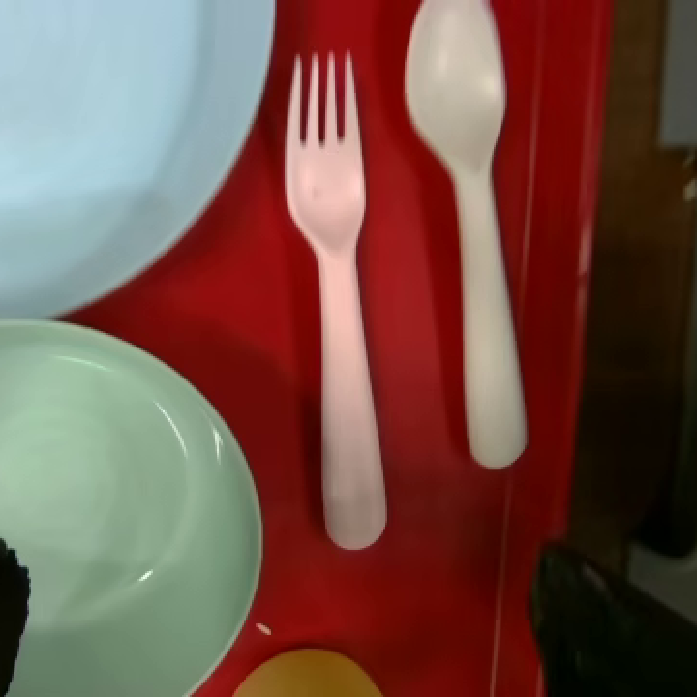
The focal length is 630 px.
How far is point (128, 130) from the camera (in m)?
0.191
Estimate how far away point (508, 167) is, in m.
0.217
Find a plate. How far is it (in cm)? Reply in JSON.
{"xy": [16, 432], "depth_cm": 19.9}
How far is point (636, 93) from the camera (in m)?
0.223
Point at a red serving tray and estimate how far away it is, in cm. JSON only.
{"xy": [413, 603], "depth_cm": 23.9}
